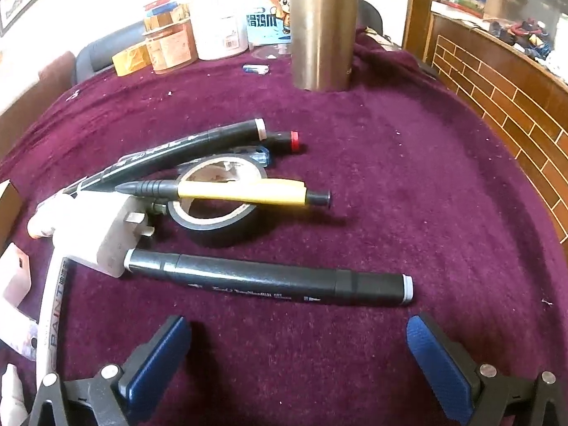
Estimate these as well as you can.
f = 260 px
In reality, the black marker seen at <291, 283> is 1.5 centimeters wide.
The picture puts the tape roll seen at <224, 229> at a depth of 11.9 centimeters.
